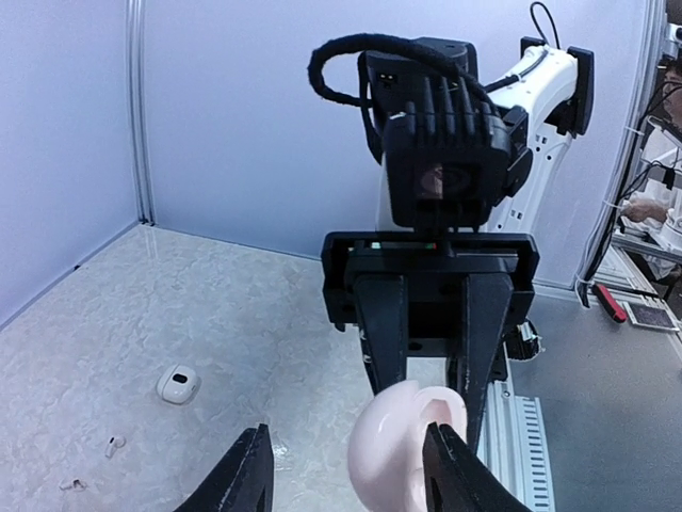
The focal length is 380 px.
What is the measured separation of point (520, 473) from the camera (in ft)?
1.164

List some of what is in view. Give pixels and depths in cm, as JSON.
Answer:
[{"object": "case", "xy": [399, 448], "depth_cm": 10.1}]

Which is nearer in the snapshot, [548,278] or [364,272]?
[364,272]

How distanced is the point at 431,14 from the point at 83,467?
32.36 inches

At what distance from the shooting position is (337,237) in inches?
6.92

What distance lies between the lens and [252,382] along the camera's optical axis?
45.7 cm

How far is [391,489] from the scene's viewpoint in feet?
0.320

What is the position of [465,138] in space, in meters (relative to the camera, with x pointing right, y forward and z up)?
(0.033, 0.093, 0.031)

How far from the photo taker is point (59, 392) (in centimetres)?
37.9

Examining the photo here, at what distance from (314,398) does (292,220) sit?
1.425 ft

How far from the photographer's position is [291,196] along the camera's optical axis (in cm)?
76.7

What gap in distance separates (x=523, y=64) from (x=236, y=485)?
0.397 m

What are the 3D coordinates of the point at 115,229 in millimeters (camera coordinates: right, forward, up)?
(-525, 764, 62)

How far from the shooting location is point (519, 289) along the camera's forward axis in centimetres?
16.3

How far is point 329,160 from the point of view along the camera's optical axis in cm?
71.2

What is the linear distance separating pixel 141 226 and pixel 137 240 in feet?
0.214

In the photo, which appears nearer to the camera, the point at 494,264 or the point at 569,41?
the point at 494,264

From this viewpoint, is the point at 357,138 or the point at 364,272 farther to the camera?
the point at 357,138
